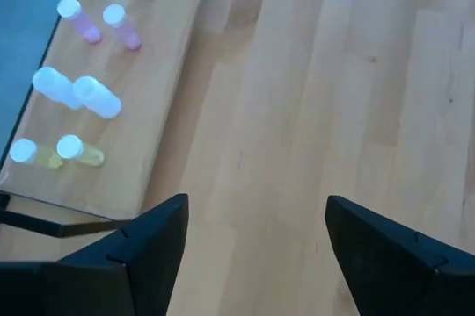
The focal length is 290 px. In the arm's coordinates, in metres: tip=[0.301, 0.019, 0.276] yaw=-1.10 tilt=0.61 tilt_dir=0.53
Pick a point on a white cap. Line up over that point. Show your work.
White cap: pixel (23, 148)
Spot straight below the gripper: (250, 229)
Gap right in the picture ≈ -0.253 m
Gap up in the picture ≈ 0.085 m
Picture right, in the arm's axes = (cos(yaw), sin(yaw)) = (cos(-1.10), sin(-1.10)) = (0.454, -0.891)
Picture up, in the arm's axes = (-sin(yaw), cos(yaw)) = (0.891, 0.454)
Move = gap right * picture right + gap up * picture up = -0.253 * (0.454, -0.891) + 0.085 * (0.891, 0.454) = (-0.039, 0.264) m
New position = tip + move = (0.301, 0.019) + (-0.039, 0.264) = (0.262, 0.283) m
Distance to move = sqrt((-0.039)^2 + 0.264^2) = 0.267 m
Lined up before the move (within 0.02 m)? 0.267 >= 0.02, so no
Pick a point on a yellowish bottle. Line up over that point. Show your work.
Yellowish bottle: pixel (74, 149)
Spot straight below the gripper: (250, 229)
Gap right in the picture ≈ -0.194 m
Gap up in the picture ≈ 0.083 m
Picture right, in the arm's axes = (cos(yaw), sin(yaw)) = (cos(-1.10), sin(-1.10)) = (0.454, -0.891)
Picture up, in the arm's axes = (-sin(yaw), cos(yaw)) = (0.891, 0.454)
Move = gap right * picture right + gap up * picture up = -0.194 * (0.454, -0.891) + 0.083 * (0.891, 0.454) = (-0.014, 0.211) m
New position = tip + move = (0.301, 0.019) + (-0.014, 0.211) = (0.287, 0.230) m
Distance to move = sqrt((-0.014)^2 + 0.211^2) = 0.211 m
Lined up before the move (within 0.02 m)? 0.211 >= 0.02, so no
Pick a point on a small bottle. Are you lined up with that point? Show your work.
Small bottle: pixel (69, 14)
Spot straight below the gripper: (250, 229)
Gap right in the picture ≈ -0.218 m
Gap up in the picture ≈ 0.255 m
Picture right, in the arm's axes = (cos(yaw), sin(yaw)) = (cos(-1.10), sin(-1.10)) = (0.454, -0.891)
Picture up, in the arm's axes = (-sin(yaw), cos(yaw)) = (0.891, 0.454)
Move = gap right * picture right + gap up * picture up = -0.218 * (0.454, -0.891) + 0.255 * (0.891, 0.454) = (0.128, 0.310) m
New position = tip + move = (0.301, 0.019) + (0.128, 0.310) = (0.429, 0.329) m
Distance to move = sqrt(0.128^2 + 0.310^2) = 0.335 m
Lined up (within 0.02 m)? 0.335 >= 0.02, so no
